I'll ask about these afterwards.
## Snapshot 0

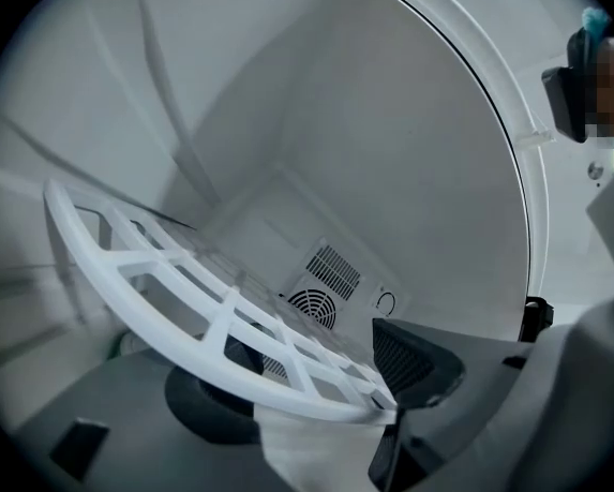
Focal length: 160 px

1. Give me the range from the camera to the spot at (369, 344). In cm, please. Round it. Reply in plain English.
The spot at (369, 344) appears at a camera distance of 25 centimeters.
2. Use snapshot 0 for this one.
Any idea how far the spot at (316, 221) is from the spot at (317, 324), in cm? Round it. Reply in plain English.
The distance from the spot at (316, 221) to the spot at (317, 324) is 14 centimeters.
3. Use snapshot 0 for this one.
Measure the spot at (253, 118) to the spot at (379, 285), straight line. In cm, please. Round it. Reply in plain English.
The spot at (253, 118) and the spot at (379, 285) sit about 28 centimeters from each other.
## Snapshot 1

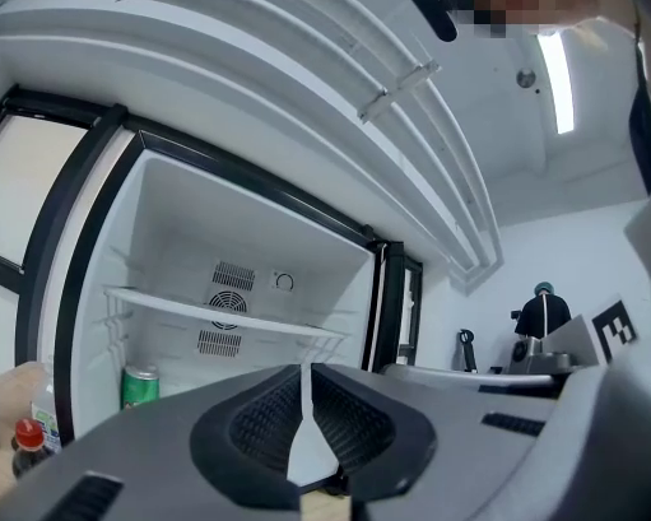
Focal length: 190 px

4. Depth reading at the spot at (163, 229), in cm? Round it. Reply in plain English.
Looking through the camera, the spot at (163, 229) is about 29 centimeters away.
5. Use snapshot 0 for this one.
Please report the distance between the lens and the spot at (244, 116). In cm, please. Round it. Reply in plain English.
The picture puts the spot at (244, 116) at a depth of 8 centimeters.
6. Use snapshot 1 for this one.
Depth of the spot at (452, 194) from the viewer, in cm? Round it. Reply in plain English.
Seen from the camera, the spot at (452, 194) lies at a depth of 119 centimeters.
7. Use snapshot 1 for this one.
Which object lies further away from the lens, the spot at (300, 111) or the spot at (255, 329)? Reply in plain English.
Looking at the spot at (300, 111) and the spot at (255, 329), the one further back is the spot at (300, 111).
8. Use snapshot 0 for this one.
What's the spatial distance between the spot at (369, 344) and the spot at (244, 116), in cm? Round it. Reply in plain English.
The real-world distance between the spot at (369, 344) and the spot at (244, 116) is approximately 34 centimeters.
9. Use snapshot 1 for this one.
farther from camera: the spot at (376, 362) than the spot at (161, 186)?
yes
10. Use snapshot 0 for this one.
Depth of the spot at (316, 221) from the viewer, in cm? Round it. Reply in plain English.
From where the picture was taken, the spot at (316, 221) is about 22 centimeters away.
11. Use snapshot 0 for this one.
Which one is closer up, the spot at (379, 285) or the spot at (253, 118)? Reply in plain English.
Of the spot at (379, 285) and the spot at (253, 118), the lower depth value goes to the spot at (253, 118).
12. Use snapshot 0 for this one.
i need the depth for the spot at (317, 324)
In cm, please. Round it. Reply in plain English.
The camera is separated from the spot at (317, 324) by 19 centimeters.
